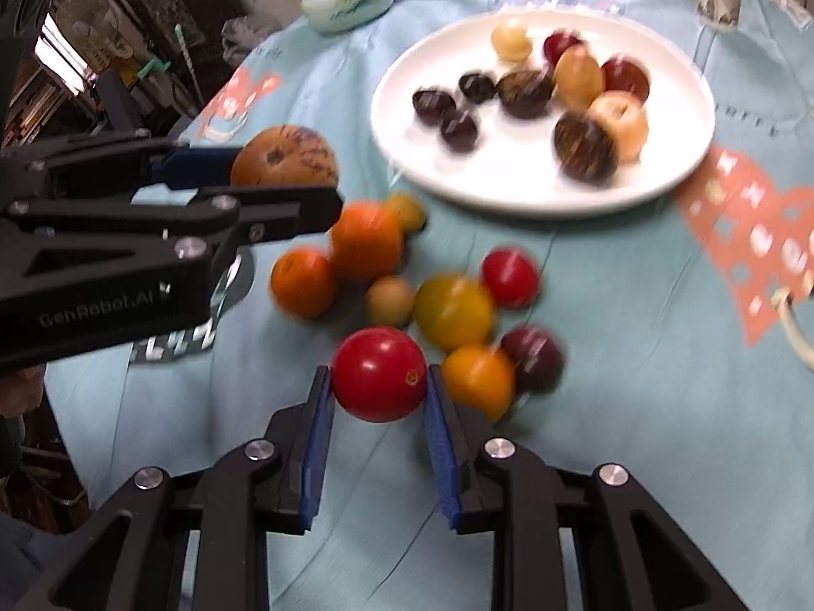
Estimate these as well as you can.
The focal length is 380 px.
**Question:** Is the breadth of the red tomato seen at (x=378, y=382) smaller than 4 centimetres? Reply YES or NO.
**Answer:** YES

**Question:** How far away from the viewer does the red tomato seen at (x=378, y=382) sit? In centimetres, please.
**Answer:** 10.3

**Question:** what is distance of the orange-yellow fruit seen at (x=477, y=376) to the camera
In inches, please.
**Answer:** 5.9

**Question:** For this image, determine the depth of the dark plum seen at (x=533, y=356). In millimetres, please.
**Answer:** 155

